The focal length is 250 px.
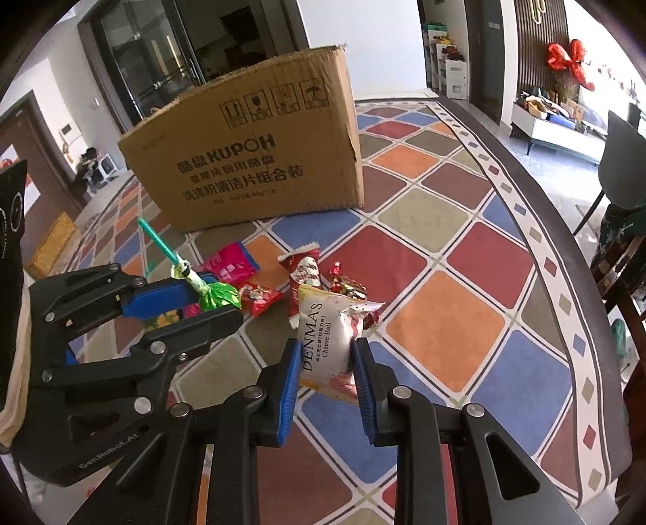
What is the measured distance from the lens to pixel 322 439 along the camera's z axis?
12.5cm

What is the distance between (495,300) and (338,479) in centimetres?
15.8

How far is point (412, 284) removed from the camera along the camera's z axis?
0.175m

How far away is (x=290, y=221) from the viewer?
0.242 m

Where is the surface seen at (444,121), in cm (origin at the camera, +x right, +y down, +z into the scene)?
(20.7, -27.5, 33.7)

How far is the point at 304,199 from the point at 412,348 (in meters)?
0.159

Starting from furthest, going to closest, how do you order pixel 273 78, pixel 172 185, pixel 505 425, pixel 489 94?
1. pixel 489 94
2. pixel 172 185
3. pixel 273 78
4. pixel 505 425

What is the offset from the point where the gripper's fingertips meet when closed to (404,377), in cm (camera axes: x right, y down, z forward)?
(4.7, 2.4, 0.9)

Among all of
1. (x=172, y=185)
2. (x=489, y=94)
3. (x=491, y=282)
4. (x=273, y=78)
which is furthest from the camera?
(x=489, y=94)

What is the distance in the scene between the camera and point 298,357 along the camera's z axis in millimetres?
106

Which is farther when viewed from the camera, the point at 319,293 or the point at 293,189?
the point at 293,189

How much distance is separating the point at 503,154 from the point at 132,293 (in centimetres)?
42.4

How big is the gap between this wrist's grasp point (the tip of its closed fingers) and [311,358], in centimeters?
1.8

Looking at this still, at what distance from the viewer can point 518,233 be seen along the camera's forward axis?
17.9 centimetres

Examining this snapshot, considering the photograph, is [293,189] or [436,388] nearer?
[436,388]

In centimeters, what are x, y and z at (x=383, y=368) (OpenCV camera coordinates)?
(2.3, 3.6, 9.2)

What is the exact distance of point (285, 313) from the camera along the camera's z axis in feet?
0.598

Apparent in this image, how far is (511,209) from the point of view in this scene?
19.6cm

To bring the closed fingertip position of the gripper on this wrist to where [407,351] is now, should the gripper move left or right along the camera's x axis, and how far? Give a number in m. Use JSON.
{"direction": "right", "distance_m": 0.050}

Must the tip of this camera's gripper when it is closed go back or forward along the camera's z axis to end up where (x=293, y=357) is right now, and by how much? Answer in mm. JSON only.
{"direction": "back", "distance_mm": 29}

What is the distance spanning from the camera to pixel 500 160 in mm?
246

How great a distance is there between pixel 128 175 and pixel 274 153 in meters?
0.859

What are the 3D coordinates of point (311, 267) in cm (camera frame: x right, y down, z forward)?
(-1.0, -0.8, 17.8)

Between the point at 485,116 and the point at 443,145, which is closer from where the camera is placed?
the point at 443,145

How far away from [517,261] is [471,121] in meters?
0.321

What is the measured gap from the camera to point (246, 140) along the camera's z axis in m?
0.170

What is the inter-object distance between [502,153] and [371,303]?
0.322 meters
